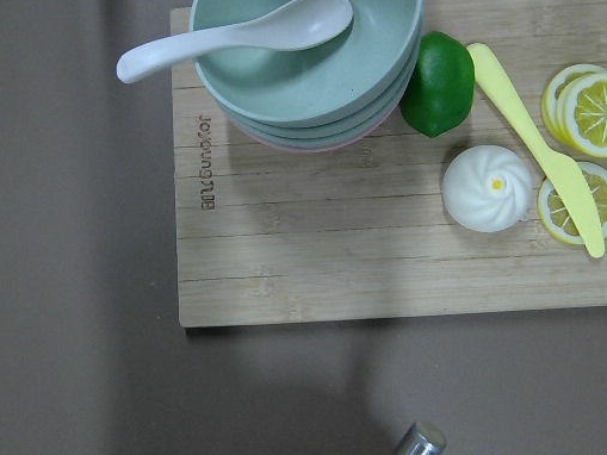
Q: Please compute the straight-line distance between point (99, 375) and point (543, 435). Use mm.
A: 318 mm.
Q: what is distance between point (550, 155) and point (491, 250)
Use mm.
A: 78 mm.
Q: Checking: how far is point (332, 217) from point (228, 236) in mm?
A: 76 mm.
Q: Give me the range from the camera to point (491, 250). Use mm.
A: 388 mm.
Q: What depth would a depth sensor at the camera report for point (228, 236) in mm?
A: 397 mm.
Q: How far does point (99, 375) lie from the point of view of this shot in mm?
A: 406 mm.
